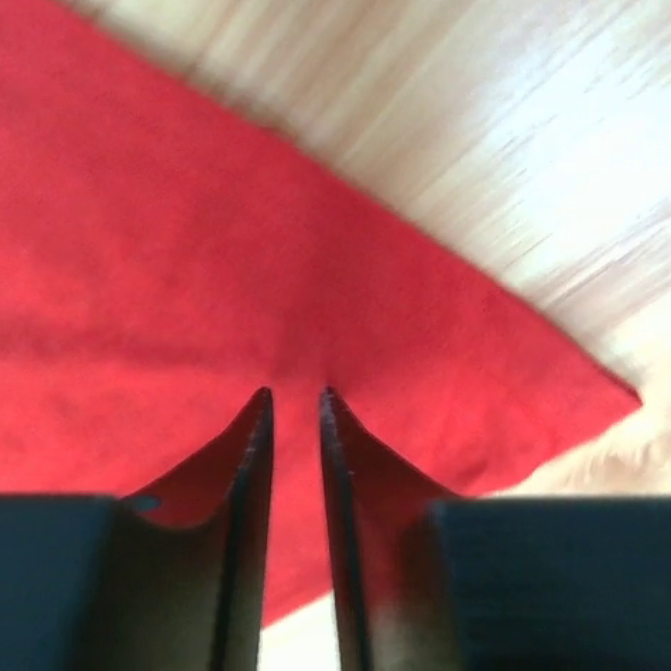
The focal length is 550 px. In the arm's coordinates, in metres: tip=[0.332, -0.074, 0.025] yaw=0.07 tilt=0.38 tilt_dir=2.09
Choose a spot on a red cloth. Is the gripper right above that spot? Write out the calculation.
Red cloth: pixel (95, 254)
Where the gripper would land: (302, 384)
Gap right in the picture ≈ -0.056 m
Gap up in the picture ≈ 0.037 m
Picture right, in the arm's axes = (cos(yaw), sin(yaw)) = (cos(0.07), sin(0.07)) = (0.998, 0.070)
Picture up, in the arm's axes = (-sin(yaw), cos(yaw)) = (-0.070, 0.998)
Move = gap right * picture right + gap up * picture up = -0.056 * (0.998, 0.070) + 0.037 * (-0.070, 0.998) = (-0.058, 0.033) m
Goal = tip + move = (0.332, -0.074) + (-0.058, 0.033) = (0.274, -0.041) m
Distance to move = sqrt((-0.058)^2 + 0.033^2) = 0.067 m
Lined up (within 0.02 m)? 0.067 >= 0.02, so no
